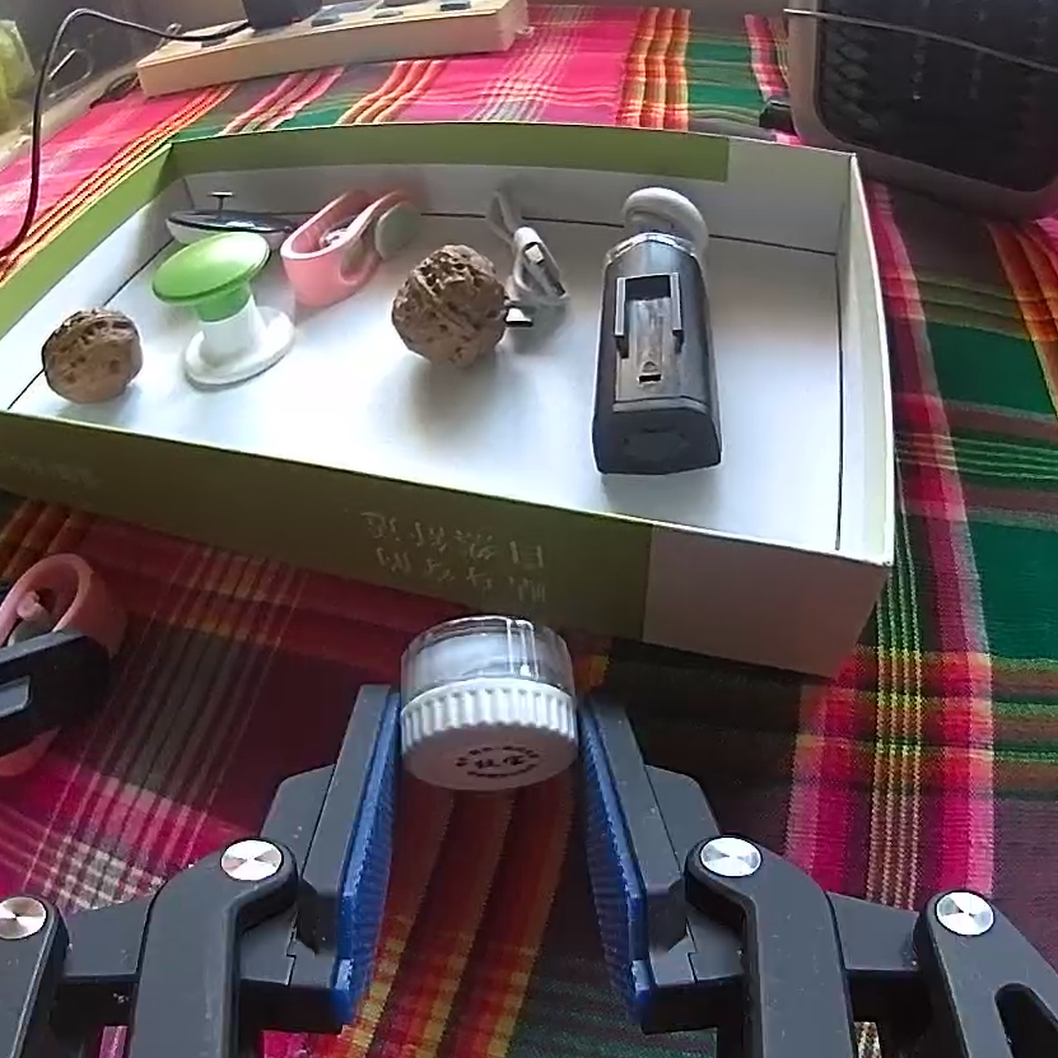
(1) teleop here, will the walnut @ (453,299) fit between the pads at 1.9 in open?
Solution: yes
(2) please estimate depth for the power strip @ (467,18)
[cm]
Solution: 37.0 cm
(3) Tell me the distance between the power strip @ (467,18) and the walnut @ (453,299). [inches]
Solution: 11.6 in
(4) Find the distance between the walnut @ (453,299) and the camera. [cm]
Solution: 17.9 cm
